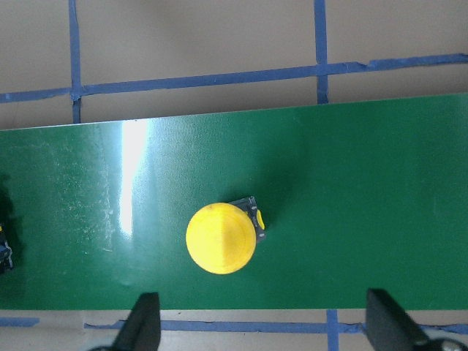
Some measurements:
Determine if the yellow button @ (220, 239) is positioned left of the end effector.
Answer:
Yes
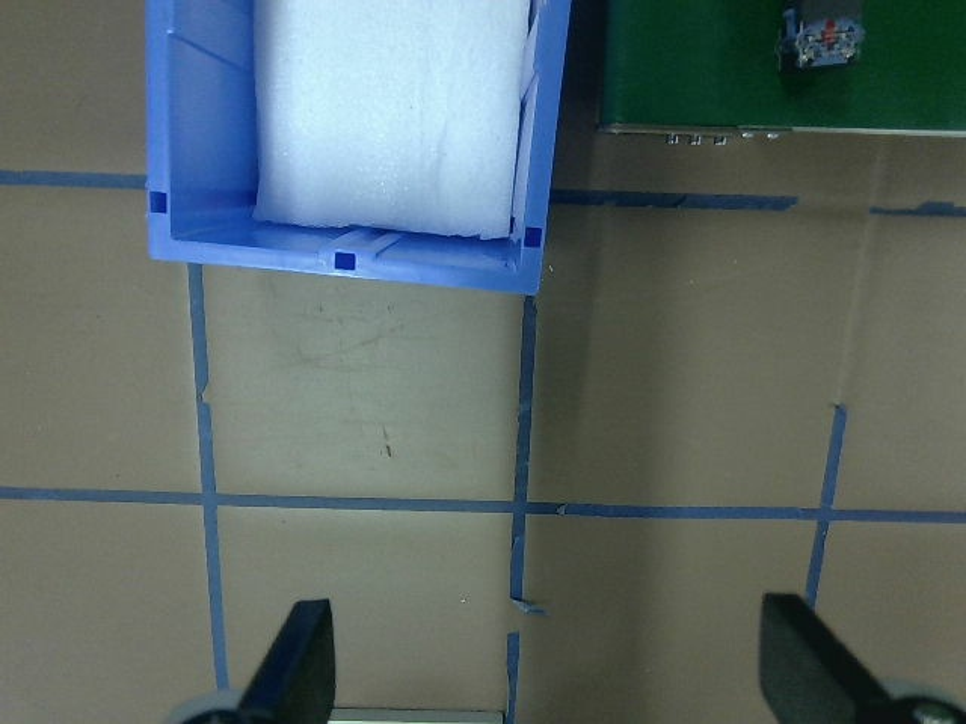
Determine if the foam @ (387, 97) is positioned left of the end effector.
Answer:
Yes
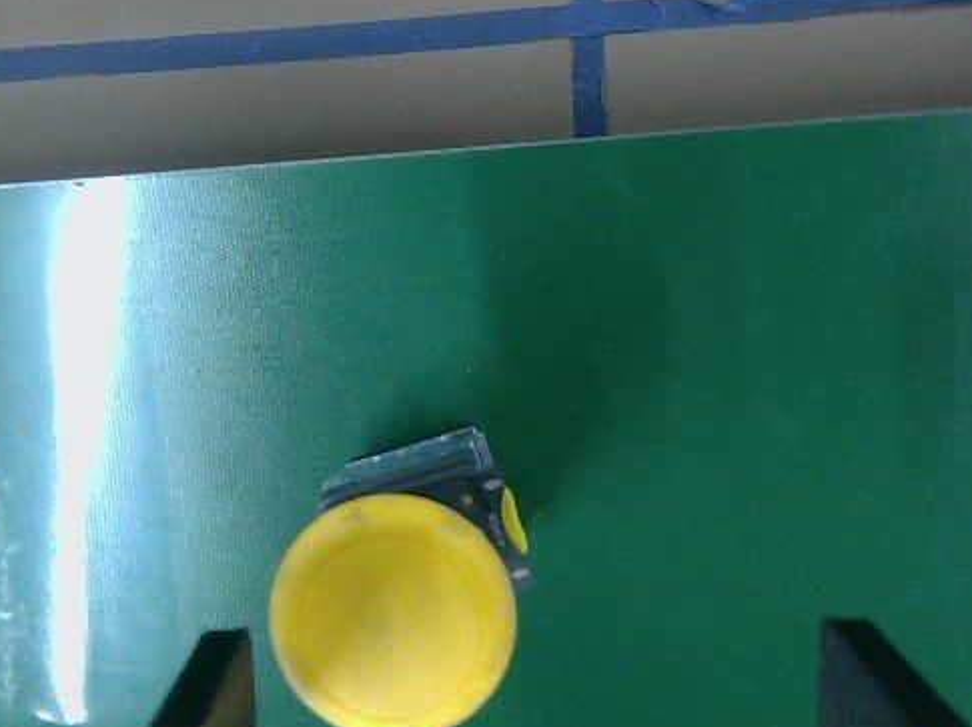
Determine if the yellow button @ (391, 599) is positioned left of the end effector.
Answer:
Yes
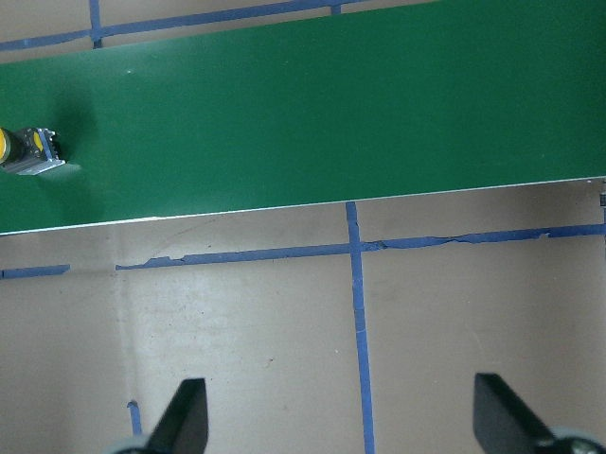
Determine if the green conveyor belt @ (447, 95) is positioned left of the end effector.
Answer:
No
